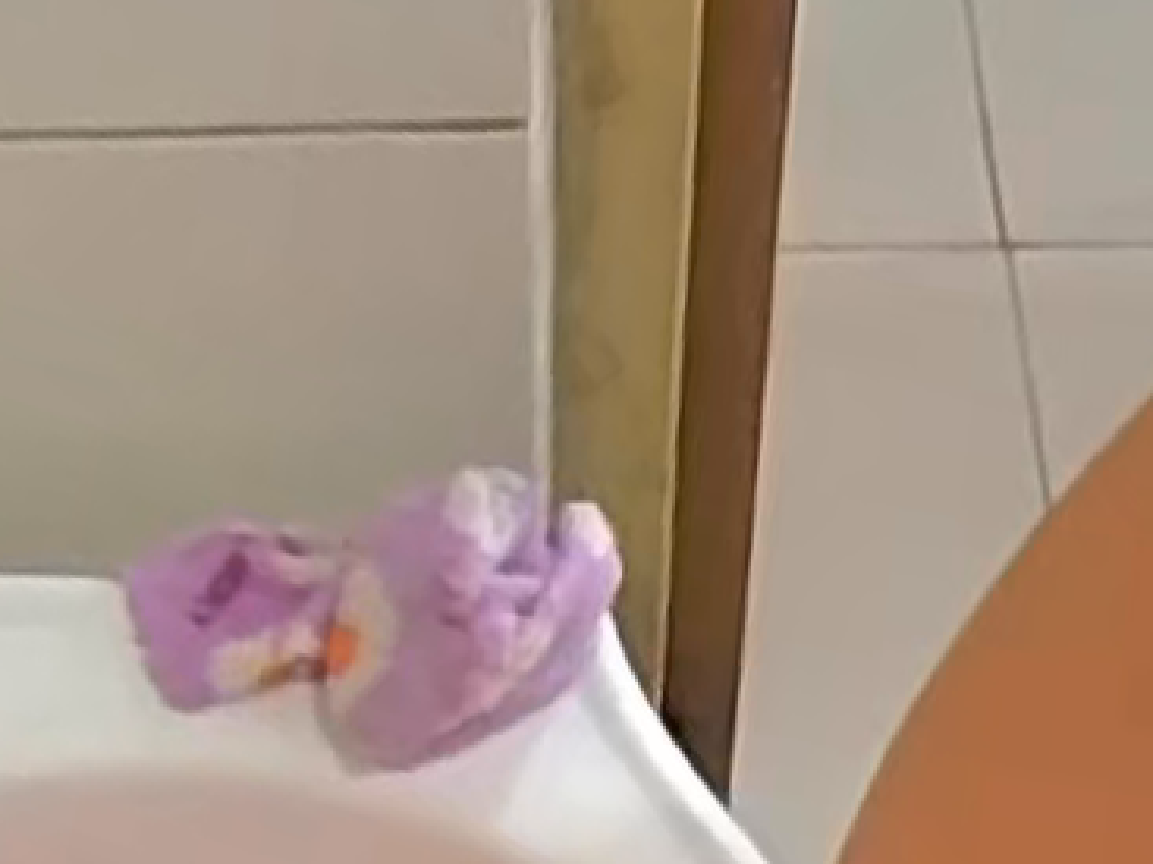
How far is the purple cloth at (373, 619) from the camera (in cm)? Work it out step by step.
Edges: (145, 672), (622, 562)
Actual size: about 13.6 cm
Apparent size = sqrt((622 - 145)^2 + (672 - 562)^2) = 490 px
Focal length: about 2300 px
Distance from the camera = focal length * actual size / apparent size = 2300 * 13.6 / 490 = 63.8 cm
